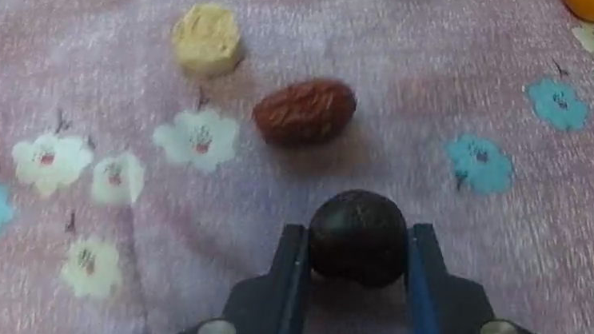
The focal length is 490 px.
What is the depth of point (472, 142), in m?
0.16
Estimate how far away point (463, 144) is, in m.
0.16
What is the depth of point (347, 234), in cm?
11.4
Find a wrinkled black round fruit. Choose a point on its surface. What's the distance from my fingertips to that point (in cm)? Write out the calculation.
Where the fingertips would meet: at (353, 240), depth ≈ 13.1 cm
Wrinkled black round fruit: at (355, 231), depth ≈ 11.4 cm
Ahead = object depth - fingertip depth = 11.4 - 13.1 = -1.7 cm
Right of the fingertips ≈ 0.0 cm
Down from the fingertips ≈ -0.7 cm
Total distance = sqrt(ahead^2 + right^2 + down^2) = sqrt((-1.7)^2 + 0.0^2 + (-0.7)^2) = 1.8 cm
